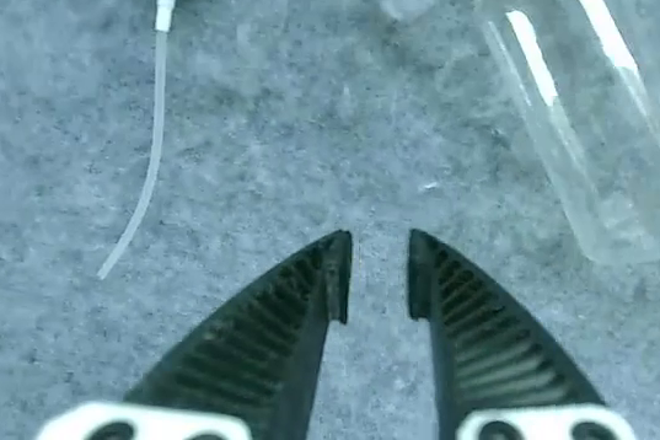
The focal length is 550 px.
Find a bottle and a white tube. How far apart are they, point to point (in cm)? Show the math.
Bottle: pixel (622, 162), depth ≈ 18.5 cm
White tube: pixel (161, 49), depth ≈ 19.2 cm
Offset across the image ≈ 16.1 cm
Depth offset = 19.2 - 18.5 = 0.7 cm
Total distance = √(offset across the image² + depth offset²) = √(16.1² + 0.7²) = 16.1 cm
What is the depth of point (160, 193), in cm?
19.6
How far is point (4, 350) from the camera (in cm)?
20.5
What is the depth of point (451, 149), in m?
0.19
